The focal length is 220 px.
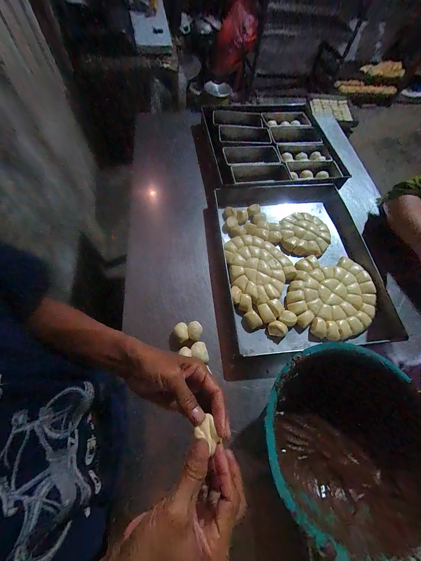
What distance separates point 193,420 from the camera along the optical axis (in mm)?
256

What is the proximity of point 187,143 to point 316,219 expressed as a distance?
1.815 ft

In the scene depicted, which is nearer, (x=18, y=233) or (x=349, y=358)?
(x=18, y=233)

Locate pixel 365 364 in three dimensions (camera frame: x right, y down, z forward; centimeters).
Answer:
(31.7, 17.0, 43.8)

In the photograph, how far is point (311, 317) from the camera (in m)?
0.553

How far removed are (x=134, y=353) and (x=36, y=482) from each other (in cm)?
14.6

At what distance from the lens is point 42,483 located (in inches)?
8.69

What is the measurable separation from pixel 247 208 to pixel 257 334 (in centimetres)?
40.2

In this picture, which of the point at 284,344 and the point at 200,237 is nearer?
the point at 284,344

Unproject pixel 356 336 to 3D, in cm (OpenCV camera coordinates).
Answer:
(37.7, 14.3, 55.5)

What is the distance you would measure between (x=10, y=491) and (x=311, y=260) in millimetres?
690

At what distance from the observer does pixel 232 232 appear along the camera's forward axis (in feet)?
2.192

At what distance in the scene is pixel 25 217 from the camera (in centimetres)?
36.8

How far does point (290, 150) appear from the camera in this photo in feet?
2.717

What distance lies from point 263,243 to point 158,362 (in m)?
0.486

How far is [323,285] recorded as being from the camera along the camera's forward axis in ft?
1.960

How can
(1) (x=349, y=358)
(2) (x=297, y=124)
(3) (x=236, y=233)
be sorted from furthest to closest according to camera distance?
(2) (x=297, y=124) → (3) (x=236, y=233) → (1) (x=349, y=358)

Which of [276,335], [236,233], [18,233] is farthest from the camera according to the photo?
[236,233]

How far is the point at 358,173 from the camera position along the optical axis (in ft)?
2.849

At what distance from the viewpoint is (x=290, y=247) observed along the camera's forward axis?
65.2 centimetres

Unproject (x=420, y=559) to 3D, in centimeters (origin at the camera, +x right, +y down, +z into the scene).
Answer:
(28.4, 37.7, 29.1)

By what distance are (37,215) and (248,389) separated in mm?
538

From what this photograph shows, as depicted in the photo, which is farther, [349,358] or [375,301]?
[375,301]
